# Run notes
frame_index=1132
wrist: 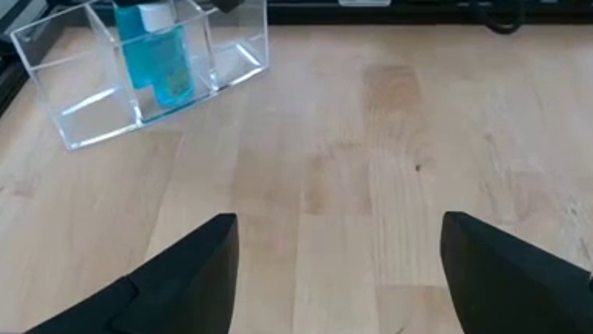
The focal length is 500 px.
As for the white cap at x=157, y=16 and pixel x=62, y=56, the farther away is pixel x=62, y=56.
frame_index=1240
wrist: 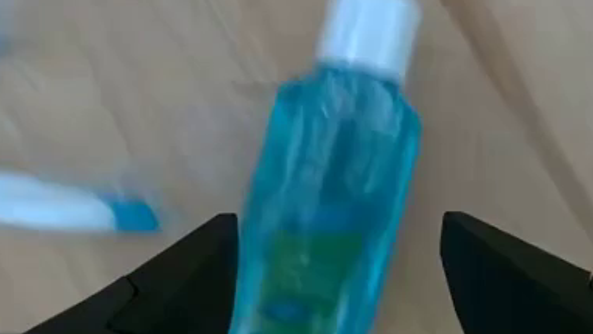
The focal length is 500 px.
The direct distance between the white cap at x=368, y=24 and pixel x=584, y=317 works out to 8.3 centimetres.
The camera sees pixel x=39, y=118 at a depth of 13.9 centimetres.
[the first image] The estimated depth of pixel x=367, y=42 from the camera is 46.1 centimetres.
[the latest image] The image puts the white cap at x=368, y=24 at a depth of 12.3 centimetres.
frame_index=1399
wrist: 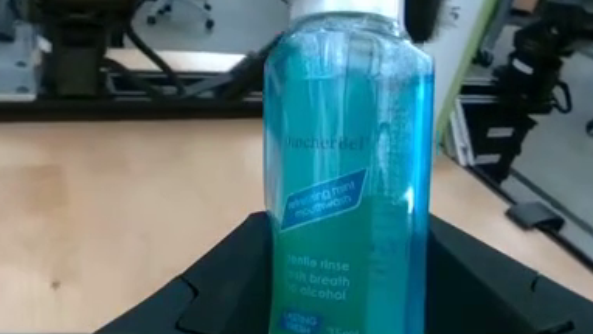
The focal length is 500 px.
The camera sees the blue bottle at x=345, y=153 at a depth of 9.1 centimetres.
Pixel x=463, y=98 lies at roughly 63.9 centimetres from the camera.
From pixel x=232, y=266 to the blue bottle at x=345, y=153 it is 2.9 centimetres.
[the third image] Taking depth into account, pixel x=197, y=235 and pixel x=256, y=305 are 26.7 centimetres apart.
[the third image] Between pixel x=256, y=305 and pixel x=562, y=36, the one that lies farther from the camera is pixel x=562, y=36.
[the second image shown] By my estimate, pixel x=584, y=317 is 6.4 centimetres from the camera.
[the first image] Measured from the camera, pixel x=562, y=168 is 34.8 centimetres away.
